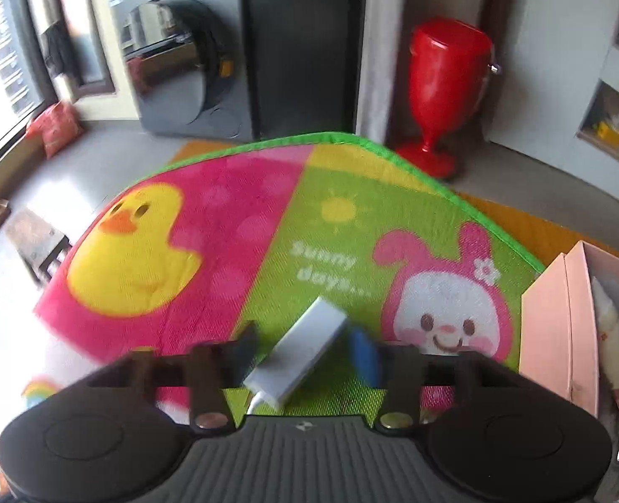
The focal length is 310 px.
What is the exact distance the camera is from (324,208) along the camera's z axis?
8.81 inches

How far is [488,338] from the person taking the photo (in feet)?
0.55

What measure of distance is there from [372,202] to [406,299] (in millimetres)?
81

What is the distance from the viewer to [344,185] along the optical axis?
0.24 meters

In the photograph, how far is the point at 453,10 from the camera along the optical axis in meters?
0.79

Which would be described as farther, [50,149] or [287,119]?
[50,149]

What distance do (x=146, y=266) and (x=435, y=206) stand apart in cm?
21.6

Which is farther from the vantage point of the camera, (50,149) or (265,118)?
(50,149)

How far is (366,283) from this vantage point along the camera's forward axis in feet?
0.62

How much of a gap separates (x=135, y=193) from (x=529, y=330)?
0.32 m

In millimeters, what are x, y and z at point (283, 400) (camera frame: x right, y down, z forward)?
(-12, 68, 133)

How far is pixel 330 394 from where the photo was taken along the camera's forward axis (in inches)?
5.87

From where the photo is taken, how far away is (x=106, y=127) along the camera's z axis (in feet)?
4.46

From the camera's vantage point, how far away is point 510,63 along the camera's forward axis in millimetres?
946

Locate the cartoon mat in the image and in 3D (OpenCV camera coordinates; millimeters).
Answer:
[225, 227], at (-58, -17, 212)

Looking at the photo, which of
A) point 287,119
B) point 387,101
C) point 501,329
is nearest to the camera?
point 501,329

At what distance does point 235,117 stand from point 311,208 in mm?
1038

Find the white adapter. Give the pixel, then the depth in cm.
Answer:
(298, 351), 14.4 cm

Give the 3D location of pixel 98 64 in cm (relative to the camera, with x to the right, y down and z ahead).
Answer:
(-104.5, -93.6, 108.4)
